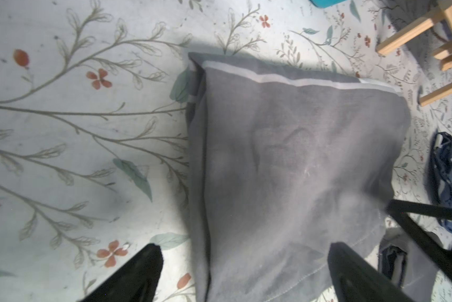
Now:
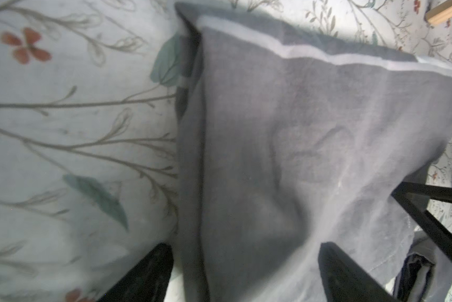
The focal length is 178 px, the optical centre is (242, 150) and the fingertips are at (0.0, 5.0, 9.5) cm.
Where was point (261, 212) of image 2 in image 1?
[245, 186]
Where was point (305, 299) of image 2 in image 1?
[286, 266]
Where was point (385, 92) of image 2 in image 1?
[337, 105]
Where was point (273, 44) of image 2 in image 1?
[250, 74]
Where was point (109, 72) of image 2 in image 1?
[145, 93]
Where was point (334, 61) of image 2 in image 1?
[295, 83]
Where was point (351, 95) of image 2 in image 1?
[309, 106]
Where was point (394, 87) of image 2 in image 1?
[344, 101]
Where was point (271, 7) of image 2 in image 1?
[250, 49]
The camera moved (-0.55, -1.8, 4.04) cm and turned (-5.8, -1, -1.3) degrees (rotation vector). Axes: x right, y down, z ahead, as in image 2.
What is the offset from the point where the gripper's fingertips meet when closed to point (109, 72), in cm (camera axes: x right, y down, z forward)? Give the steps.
Same point in image 1: (145, 93)
Lens distortion: small
Corrected for the turn = (145, 93) rotated by (5.8, 1, 1.3) degrees = (147, 71)
Disparity in x = 147 − 109 = 38 px
Pixels from centre = 147 − 242 = -95 px
Depth = (focal length × move right − pixels from centre × move ahead) ÷ disparity = (178 × (-0.55) − (-95) × 4.04) ÷ 38 = (-97.9 − (-383.8)) ÷ 38 = 285.9 ÷ 38 = 7.5 cm
Right of the camera ≈ -5.6 cm
Down from the camera ≈ -3.1 cm
Offset = (right, down, depth) − fingertips = (-5.6, -3.1, 7.5) − (0.0, 5.0, 9.5) = (-5.6, -8.1, -2.0) cm
Between the fingers? no
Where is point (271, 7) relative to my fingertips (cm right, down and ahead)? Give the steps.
Same point in image 1: (250, 49)
Lens distortion: small
Corrected for the turn = (250, 49) rotated by (5.8, 1, 1.3) degrees = (256, 24)
Disparity in y = 24 − 7 = 17 px
Pixels from centre = 24 − 150 = -126 px
Depth = (focal length × move down − pixels from centre × move ahead) ÷ disparity = (178 × (-1.8) − (-126) × 4.04) ÷ 17 = (-320.4 − (-509.04)) ÷ 17 = 188.64 ÷ 17 = 11.1 cm
Right of the camera ≈ 1.8 cm
Down from the camera ≈ -8.4 cm
Offset = (right, down, depth) − fingertips = (1.8, -8.4, 11.1) − (0.0, 5.0, 9.5) = (1.8, -13.4, 1.6) cm
Between the fingers? no
